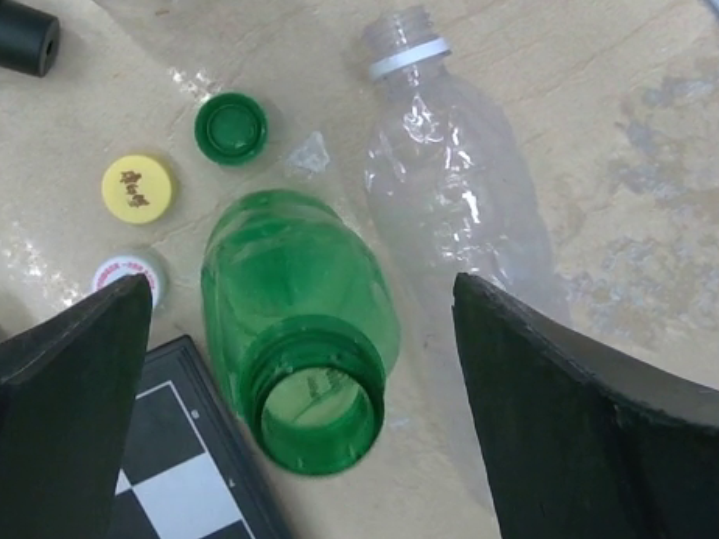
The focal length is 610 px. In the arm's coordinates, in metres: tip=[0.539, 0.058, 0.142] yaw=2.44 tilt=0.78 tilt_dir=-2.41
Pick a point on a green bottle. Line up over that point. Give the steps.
Green bottle: pixel (299, 307)
Where the gripper would land: (300, 288)
Gap right in the image ≈ 0.000 m
Gap up in the image ≈ -0.004 m
Image right, in the arm's axes = (cos(yaw), sin(yaw)) = (cos(2.44), sin(2.44)) = (-0.764, 0.645)
Image up, in the arm's axes = (-sin(yaw), cos(yaw)) = (-0.645, -0.764)
Move = gap right × image right + gap up × image up = 0.000 × (-0.764, 0.645) + (-0.004) × (-0.645, -0.764) = (0.003, 0.003) m
Target = tip + move = (0.539, 0.058) + (0.003, 0.003) = (0.542, 0.061) m
Length of the move = √(0.003² + 0.003²) = 0.004 m
Lined up before moving (within 0.02 m)? 0.004 < 0.02, so yes
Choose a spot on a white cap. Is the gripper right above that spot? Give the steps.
White cap: pixel (133, 260)
Where the gripper would land: (300, 288)
Gap right in the image ≈ -0.059 m
Gap up in the image ≈ -0.013 m, ignoring height (the point only appears above the landing spot because of the viewpoint)
Image right, in the arm's axes = (cos(yaw), sin(yaw)) = (cos(2.44), sin(2.44)) = (-0.764, 0.645)
Image up, in the arm's axes = (-sin(yaw), cos(yaw)) = (-0.645, -0.764)
Move = gap right × image right + gap up × image up = -0.059 × (-0.764, 0.645) + (-0.013) × (-0.645, -0.764) = (0.053, -0.028) m
Target = tip + move = (0.539, 0.058) + (0.053, -0.028) = (0.592, 0.030) m
Length of the move = √(0.053² + (-0.028)²) = 0.060 m
Lined up (within 0.02 m)? 0.060 ≥ 0.02, so no
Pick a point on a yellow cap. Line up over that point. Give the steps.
Yellow cap: pixel (136, 186)
Where the gripper would land: (300, 288)
Gap right in the image ≈ -0.055 m
Gap up in the image ≈ 0.019 m
Image right, in the arm's axes = (cos(yaw), sin(yaw)) = (cos(2.44), sin(2.44)) = (-0.764, 0.645)
Image up, in the arm's axes = (-sin(yaw), cos(yaw)) = (-0.645, -0.764)
Move = gap right × image right + gap up × image up = -0.055 × (-0.764, 0.645) + 0.019 × (-0.645, -0.764) = (0.030, -0.050) m
Target = tip + move = (0.539, 0.058) + (0.030, -0.050) = (0.569, 0.008) m
Length of the move = √(0.030² + (-0.050)²) = 0.058 m
Lined up before moving (within 0.02 m)? 0.058 ≥ 0.02, so no
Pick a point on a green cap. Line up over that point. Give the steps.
Green cap: pixel (229, 128)
Where the gripper would land: (300, 288)
Gap right in the image ≈ -0.016 m
Gap up in the image ≈ 0.043 m
Image right, in the arm's axes = (cos(yaw), sin(yaw)) = (cos(2.44), sin(2.44)) = (-0.764, 0.645)
Image up, in the arm's axes = (-sin(yaw), cos(yaw)) = (-0.645, -0.764)
Move = gap right × image right + gap up × image up = -0.016 × (-0.764, 0.645) + 0.043 × (-0.645, -0.764) = (-0.016, -0.043) m
Target = tip + move = (0.539, 0.058) + (-0.016, -0.043) = (0.523, 0.015) m
Length of the move = √((-0.016)² + (-0.043)²) = 0.046 m
Lined up before moving (within 0.02 m)? 0.046 ≥ 0.02, so no
